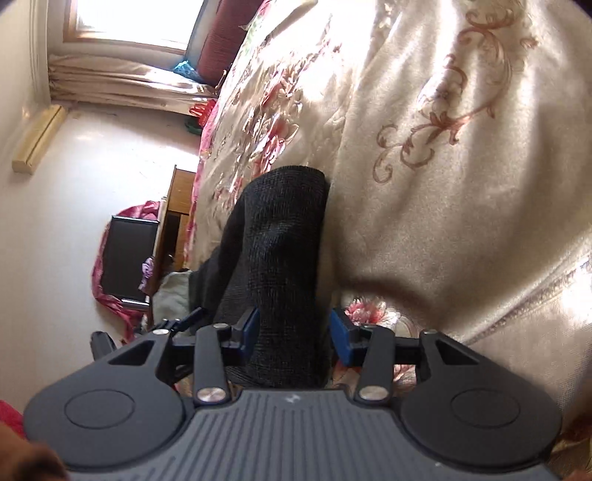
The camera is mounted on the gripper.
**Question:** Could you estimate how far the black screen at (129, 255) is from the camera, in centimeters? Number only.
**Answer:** 172.3

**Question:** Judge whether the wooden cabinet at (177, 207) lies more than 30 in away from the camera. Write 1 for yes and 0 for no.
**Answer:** 1

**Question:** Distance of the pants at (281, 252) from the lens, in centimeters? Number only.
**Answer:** 17.9

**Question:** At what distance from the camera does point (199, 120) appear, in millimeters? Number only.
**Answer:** 2369

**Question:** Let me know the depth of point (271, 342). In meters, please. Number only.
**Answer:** 0.152

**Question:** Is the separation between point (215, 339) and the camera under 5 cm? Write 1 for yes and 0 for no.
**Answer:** 0

